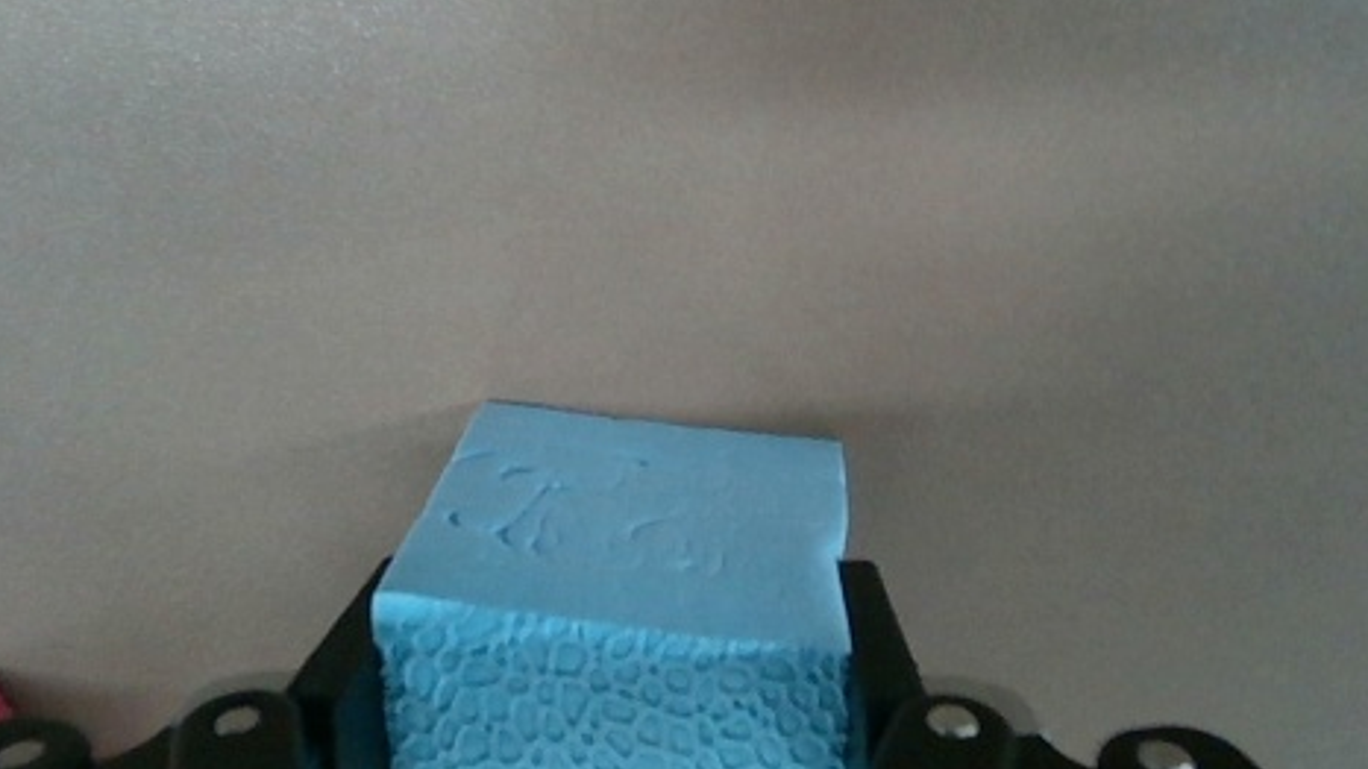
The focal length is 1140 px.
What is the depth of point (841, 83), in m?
0.172
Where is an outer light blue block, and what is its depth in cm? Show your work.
Location: (612, 626)
Endpoints: (386, 659), (847, 677)
Span in the image = √((847 − 386)² + (677 − 659)²) = 461 px
Actual span ≈ 5.4 cm
Depth = focal length × actual span / span in the image = 1140 × 5.4 / 461 = 13.4 cm
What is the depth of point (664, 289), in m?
0.181
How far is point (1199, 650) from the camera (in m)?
0.191
